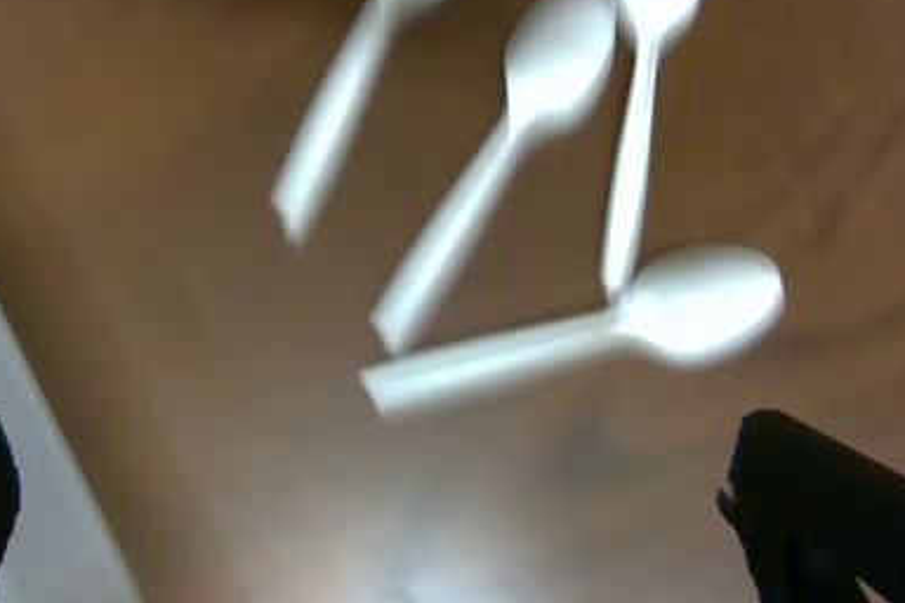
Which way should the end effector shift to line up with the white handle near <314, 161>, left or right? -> left
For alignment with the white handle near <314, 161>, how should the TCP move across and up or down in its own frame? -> left 20 millimetres, down 49 millimetres
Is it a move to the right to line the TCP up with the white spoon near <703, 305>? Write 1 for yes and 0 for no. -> 1
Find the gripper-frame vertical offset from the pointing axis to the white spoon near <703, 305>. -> down 92 millimetres
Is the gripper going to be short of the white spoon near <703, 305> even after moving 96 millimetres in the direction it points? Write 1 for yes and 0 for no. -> 1
